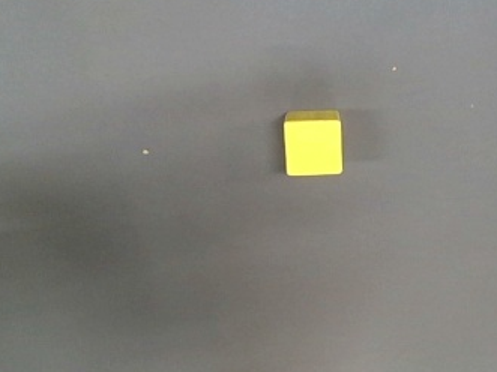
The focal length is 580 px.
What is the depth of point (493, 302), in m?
0.614
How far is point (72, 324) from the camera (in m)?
0.614
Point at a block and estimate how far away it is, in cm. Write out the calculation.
Pixel: (313, 144)
Endpoints: (313, 110), (313, 176)
Apparent size = 176 - 110 = 66 px
Real size ≈ 6.0 cm
Depth = focal length × real size / apparent size = 580 × 6.0 / 66 = 52.7 cm
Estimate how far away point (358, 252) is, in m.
0.593
